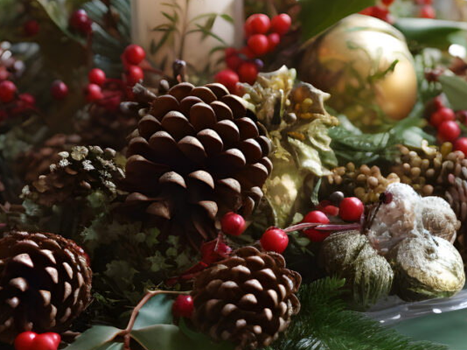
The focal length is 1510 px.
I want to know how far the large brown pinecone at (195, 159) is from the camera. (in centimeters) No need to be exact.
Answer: 78 cm.
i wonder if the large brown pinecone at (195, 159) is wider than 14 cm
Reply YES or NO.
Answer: NO.
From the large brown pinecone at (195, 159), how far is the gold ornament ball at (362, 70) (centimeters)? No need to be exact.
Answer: 15 cm.
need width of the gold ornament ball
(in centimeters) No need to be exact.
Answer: 7 cm.
